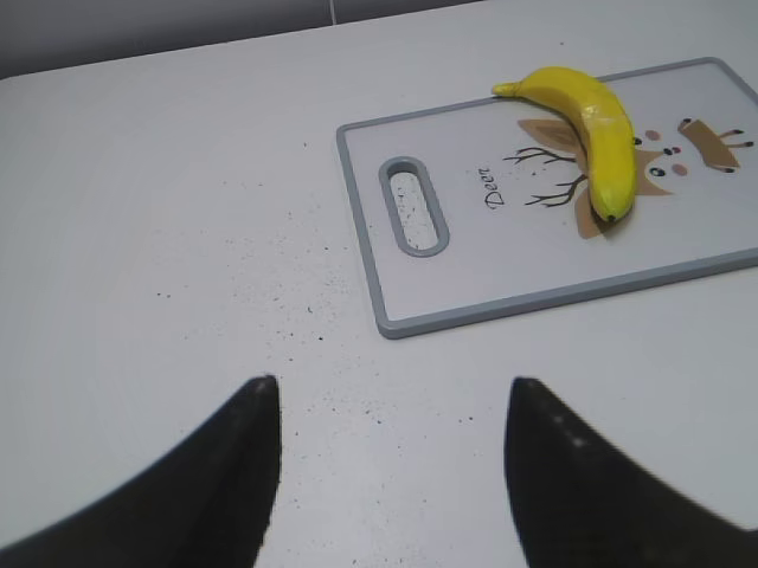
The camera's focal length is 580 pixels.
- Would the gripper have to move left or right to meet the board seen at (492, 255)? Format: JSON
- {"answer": "right"}
